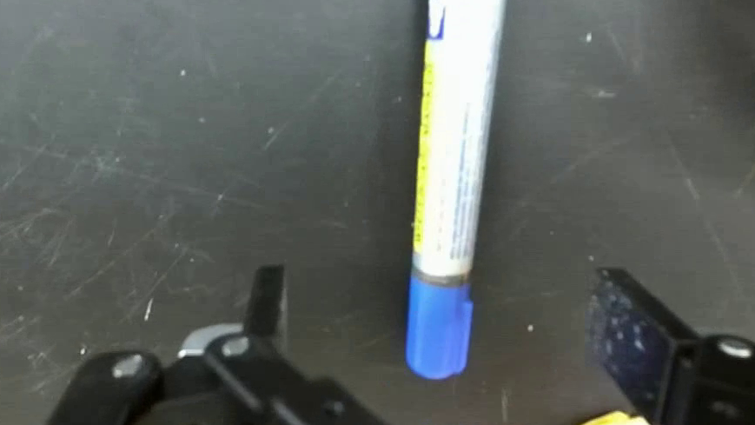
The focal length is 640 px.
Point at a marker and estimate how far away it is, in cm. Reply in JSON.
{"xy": [455, 126], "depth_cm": 16.8}
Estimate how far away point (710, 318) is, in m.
0.209
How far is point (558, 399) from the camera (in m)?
0.226
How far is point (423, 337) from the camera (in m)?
0.202
